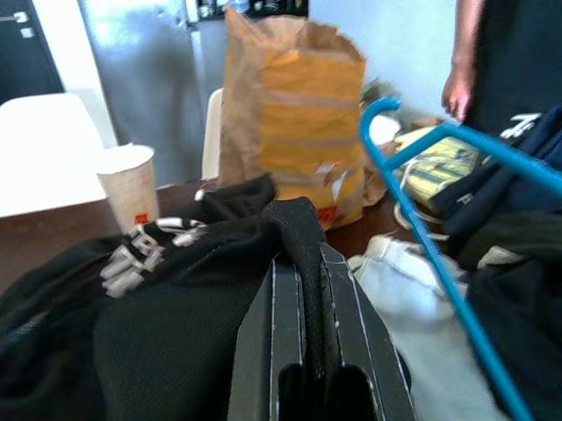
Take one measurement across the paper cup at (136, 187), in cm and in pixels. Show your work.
Physical span: about 6.5 cm
Edge pixels: (105, 190), (155, 186)
Apparent span = sqrt((155 - 105)^2 + (190 - 186)^2) = 50 px
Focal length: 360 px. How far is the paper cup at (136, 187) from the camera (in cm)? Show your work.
Distance = focal length * physical span / apparent span = 360 * 6.5 / 50 = 46.8 cm
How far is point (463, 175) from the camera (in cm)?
60.5
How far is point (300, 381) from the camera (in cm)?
6.4
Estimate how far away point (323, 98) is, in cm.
35.3
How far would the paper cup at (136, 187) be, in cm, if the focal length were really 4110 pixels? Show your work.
Distance = focal length * physical span / apparent span = 4110 * 6.5 / 50 = 534.3 cm
